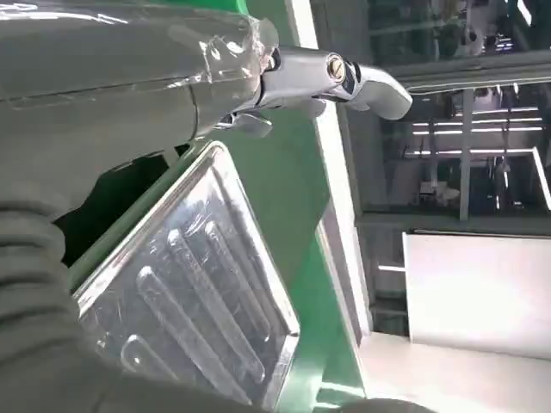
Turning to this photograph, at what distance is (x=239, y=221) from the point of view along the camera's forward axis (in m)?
0.403

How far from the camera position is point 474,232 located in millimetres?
2853

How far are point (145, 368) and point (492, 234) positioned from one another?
10.198 ft

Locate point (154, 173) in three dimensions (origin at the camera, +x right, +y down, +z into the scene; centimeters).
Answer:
(-12.3, -3.4, 39.6)

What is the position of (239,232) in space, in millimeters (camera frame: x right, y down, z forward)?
(-37, 29, 408)

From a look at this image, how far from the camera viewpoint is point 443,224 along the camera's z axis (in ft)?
9.820

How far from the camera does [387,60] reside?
2.539 meters

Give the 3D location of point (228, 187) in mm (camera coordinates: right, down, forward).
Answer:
(-46, -19, 379)

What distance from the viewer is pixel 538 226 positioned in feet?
8.658

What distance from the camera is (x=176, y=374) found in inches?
12.82

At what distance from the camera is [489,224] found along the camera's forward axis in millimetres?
2821

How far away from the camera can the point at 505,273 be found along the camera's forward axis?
2.858 metres

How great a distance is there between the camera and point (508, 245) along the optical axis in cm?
273.9
